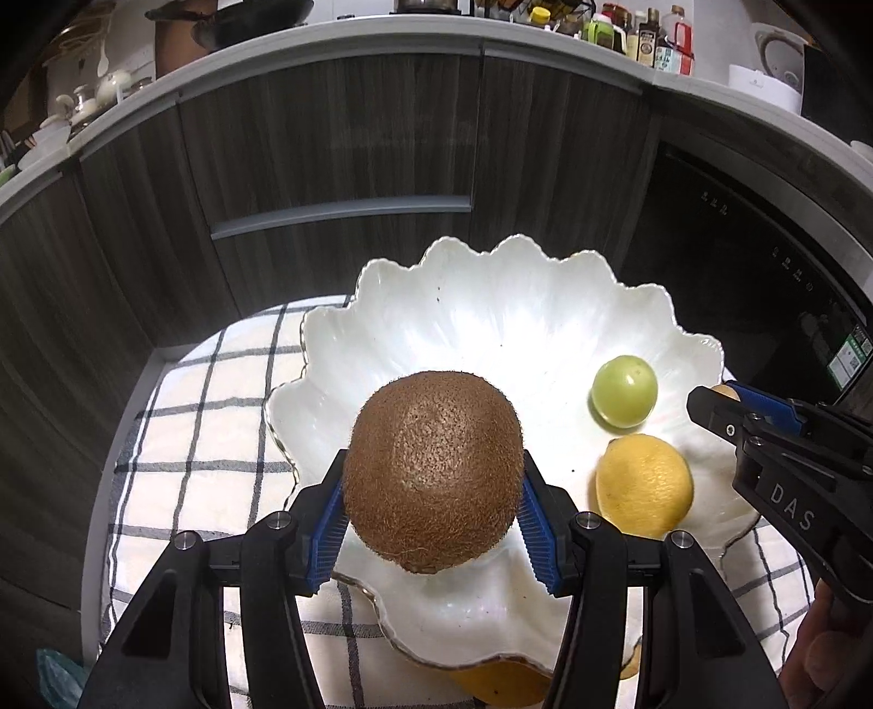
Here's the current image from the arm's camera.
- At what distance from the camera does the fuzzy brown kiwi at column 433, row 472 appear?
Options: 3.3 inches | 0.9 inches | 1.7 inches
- 3.3 inches
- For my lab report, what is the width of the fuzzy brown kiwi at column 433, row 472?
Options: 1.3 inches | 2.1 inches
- 2.1 inches
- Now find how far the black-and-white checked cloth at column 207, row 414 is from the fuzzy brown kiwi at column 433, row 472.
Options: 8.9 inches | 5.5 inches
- 8.9 inches
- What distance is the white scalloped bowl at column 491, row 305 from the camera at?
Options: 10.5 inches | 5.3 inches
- 10.5 inches
